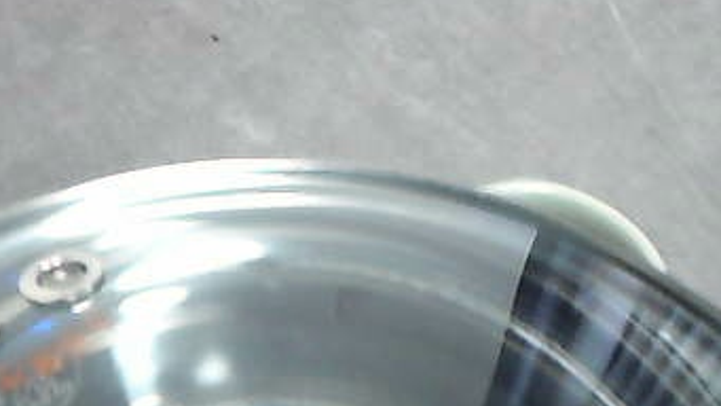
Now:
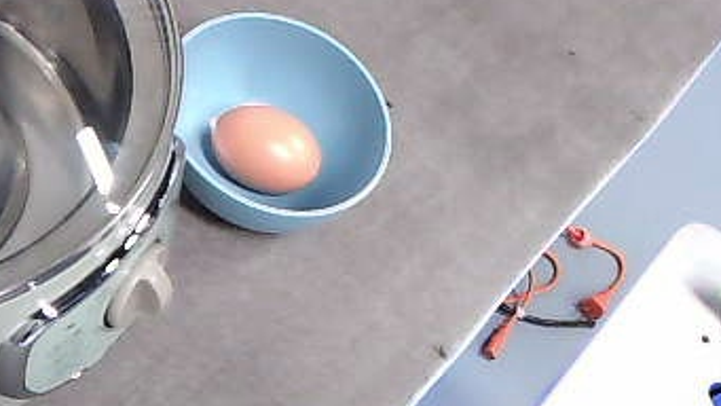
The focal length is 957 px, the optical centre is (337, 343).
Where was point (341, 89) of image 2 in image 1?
out of view
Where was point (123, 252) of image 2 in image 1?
out of view
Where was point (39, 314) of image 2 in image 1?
out of view
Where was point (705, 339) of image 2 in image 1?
out of view
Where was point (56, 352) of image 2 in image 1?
out of view
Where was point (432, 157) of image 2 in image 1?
out of view
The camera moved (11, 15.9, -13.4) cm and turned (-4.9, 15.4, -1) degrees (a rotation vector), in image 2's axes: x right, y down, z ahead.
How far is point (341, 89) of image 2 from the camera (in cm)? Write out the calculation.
In image 1: out of view, so can't triangulate
Depth by eye ≈ 51.7 cm
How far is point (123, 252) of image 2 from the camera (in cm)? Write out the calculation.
In image 1: out of view, so can't triangulate
Depth by eye ≈ 35.3 cm
